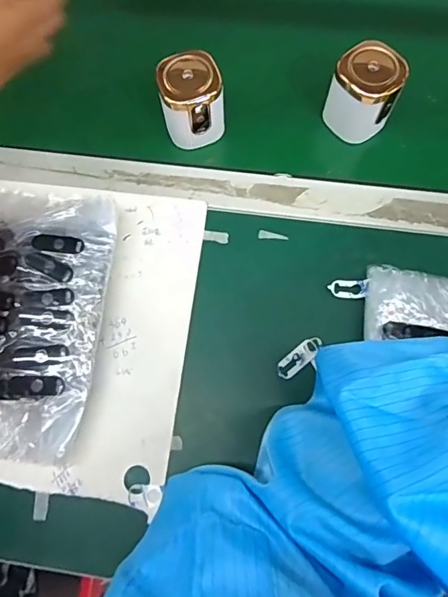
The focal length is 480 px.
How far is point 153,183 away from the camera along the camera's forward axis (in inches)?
17.46

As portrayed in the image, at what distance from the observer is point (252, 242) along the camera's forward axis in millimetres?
429

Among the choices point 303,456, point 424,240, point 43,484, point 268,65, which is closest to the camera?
point 303,456

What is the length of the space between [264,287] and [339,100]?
0.627ft

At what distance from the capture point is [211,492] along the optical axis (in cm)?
28.5

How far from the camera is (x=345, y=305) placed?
0.402m

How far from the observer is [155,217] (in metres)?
0.434

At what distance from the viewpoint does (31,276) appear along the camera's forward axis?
1.240ft

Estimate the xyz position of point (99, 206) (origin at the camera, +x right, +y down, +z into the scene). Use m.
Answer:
(-0.107, -0.079, 0.404)

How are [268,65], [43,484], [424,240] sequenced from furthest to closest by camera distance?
1. [268,65]
2. [424,240]
3. [43,484]

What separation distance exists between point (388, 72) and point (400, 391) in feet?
0.903

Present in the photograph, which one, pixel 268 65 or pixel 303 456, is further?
pixel 268 65

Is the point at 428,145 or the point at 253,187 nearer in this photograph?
the point at 253,187

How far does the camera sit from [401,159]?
488 mm

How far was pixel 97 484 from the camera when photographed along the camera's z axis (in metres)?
0.382

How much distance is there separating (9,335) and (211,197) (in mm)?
207

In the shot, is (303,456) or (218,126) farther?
(218,126)

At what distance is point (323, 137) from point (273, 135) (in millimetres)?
53

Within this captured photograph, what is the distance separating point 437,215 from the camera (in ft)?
1.410

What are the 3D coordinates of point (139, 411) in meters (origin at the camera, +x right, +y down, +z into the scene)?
(-0.067, 0.088, 0.393)

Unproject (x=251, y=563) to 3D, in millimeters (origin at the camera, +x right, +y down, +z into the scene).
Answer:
(13, 127, 249)

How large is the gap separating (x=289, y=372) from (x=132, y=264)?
163 mm

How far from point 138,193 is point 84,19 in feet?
0.672
